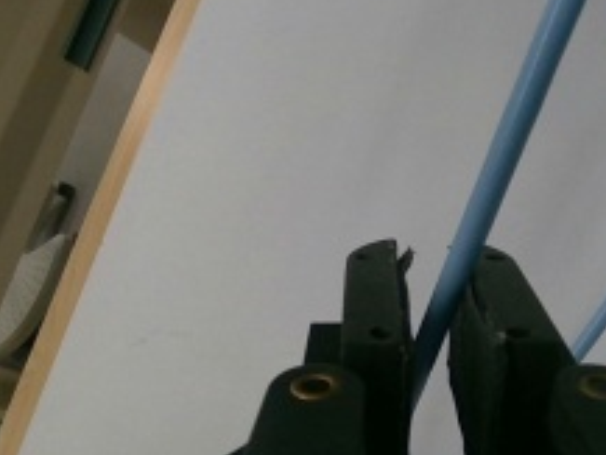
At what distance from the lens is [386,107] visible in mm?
274

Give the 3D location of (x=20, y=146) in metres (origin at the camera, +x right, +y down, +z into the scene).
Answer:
(-0.611, -0.175, 1.398)

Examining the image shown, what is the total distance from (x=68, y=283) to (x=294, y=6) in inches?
11.03

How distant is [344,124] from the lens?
29.1cm

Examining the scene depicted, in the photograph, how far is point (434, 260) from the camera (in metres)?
0.223

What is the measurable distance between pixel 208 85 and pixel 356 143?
0.529 feet

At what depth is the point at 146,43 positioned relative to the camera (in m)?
2.054

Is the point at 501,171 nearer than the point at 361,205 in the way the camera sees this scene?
Yes

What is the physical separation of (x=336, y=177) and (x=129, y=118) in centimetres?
30.5

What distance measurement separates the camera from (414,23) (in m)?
0.282

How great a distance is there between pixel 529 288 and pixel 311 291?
7.08 inches

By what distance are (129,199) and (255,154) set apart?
0.128m

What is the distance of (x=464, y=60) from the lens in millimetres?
250

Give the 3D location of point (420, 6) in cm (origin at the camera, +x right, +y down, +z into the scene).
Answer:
(5.5, -10.3, 28.3)

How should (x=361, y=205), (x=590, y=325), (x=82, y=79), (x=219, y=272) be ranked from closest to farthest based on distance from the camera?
1. (x=590, y=325)
2. (x=361, y=205)
3. (x=219, y=272)
4. (x=82, y=79)

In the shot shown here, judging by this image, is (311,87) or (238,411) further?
(311,87)

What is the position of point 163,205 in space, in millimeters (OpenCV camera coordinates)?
(-85, -13, 387)

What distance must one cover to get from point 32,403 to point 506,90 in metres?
0.402

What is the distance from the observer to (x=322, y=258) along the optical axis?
0.267 meters

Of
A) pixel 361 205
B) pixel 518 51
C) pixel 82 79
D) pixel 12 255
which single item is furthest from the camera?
pixel 82 79

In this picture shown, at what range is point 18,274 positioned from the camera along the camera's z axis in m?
1.878

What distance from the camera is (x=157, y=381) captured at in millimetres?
322

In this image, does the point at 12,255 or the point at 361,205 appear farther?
the point at 12,255
